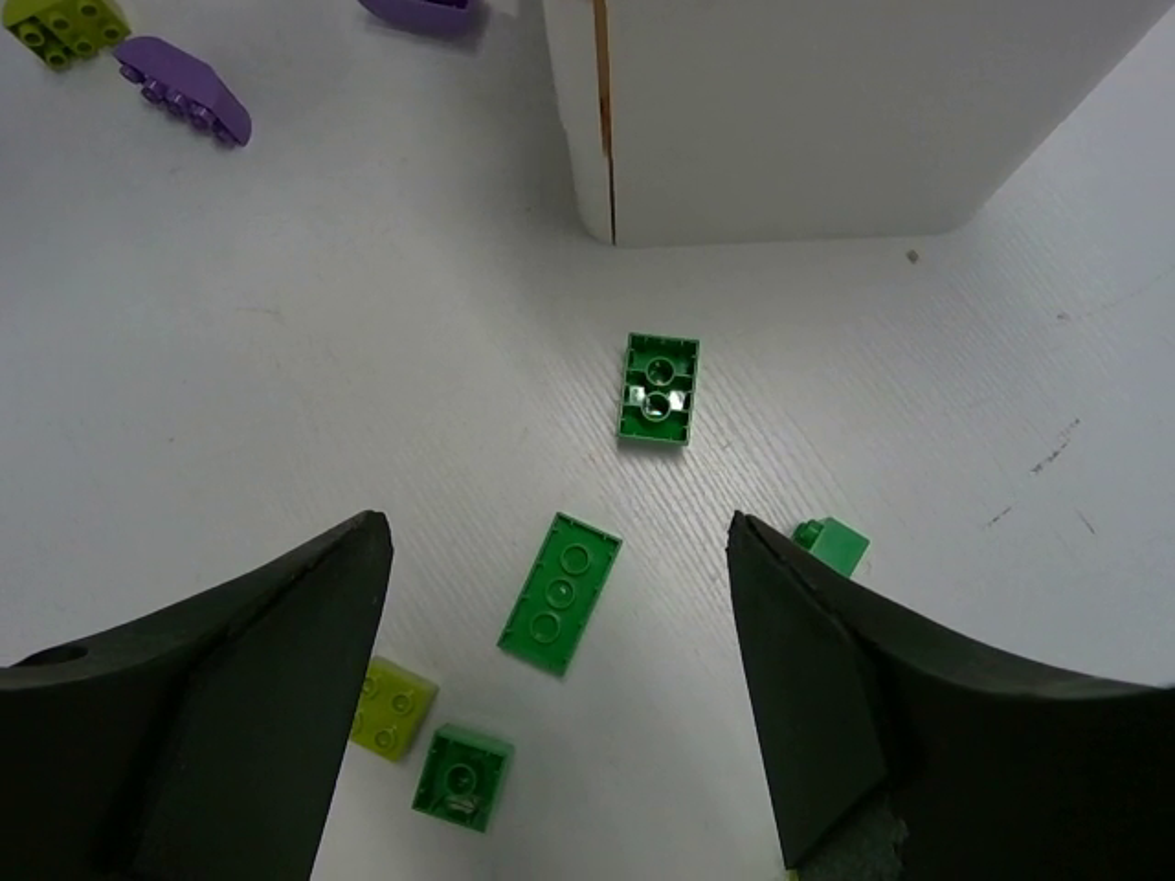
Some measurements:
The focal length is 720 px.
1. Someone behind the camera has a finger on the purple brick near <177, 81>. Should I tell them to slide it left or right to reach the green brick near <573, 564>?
Right.
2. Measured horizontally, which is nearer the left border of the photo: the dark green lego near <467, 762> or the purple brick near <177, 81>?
The purple brick.
